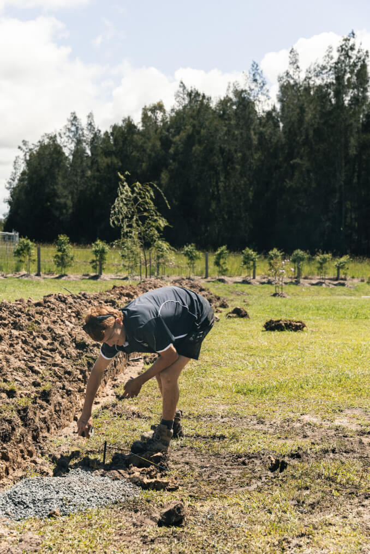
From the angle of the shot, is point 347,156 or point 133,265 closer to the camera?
point 133,265

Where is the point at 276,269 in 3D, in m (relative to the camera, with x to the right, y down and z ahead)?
(3.48, -0.29, 18.02)

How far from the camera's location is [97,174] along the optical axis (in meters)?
45.5

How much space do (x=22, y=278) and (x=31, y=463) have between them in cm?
1545

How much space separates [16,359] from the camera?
17.7ft

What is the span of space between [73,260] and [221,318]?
1129 centimetres

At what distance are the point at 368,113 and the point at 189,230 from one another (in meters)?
17.5

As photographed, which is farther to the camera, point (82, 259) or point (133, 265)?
point (82, 259)

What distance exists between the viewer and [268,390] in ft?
19.9

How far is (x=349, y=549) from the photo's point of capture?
2.88 meters

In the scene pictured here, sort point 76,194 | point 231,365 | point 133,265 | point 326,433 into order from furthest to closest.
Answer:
point 76,194
point 133,265
point 231,365
point 326,433

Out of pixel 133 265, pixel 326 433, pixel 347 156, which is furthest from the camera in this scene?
pixel 347 156

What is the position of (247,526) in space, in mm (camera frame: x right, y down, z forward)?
(412, 1646, 3117)

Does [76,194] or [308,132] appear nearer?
[308,132]

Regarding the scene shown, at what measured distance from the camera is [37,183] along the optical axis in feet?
160

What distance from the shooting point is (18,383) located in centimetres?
492

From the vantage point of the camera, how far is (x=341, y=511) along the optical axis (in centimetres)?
327

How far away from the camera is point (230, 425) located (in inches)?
194

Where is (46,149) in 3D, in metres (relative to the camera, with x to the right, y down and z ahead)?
(-14.73, -13.59, 50.38)

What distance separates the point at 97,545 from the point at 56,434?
5.98 ft

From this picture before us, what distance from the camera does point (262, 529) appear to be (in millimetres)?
3086

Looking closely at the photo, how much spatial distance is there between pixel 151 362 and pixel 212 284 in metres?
11.6

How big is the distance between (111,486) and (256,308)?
1023 centimetres
